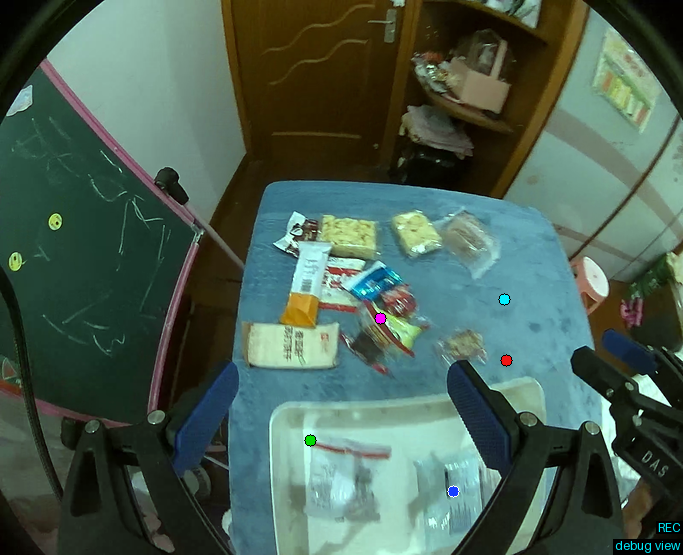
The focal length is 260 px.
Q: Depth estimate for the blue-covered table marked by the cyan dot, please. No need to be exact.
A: Looks like 38 cm.
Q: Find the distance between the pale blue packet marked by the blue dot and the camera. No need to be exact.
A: Roughly 23 cm.
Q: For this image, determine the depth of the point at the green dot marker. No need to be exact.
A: The camera is 28 cm from the point at the green dot marker.
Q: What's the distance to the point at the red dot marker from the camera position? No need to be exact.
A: Close to 34 cm.
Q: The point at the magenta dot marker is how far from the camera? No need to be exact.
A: I'd say 31 cm.
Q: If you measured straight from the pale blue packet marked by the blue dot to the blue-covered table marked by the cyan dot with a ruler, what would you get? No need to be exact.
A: Roughly 31 cm.
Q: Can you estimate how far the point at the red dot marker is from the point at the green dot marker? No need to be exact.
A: Straight line: 31 cm.
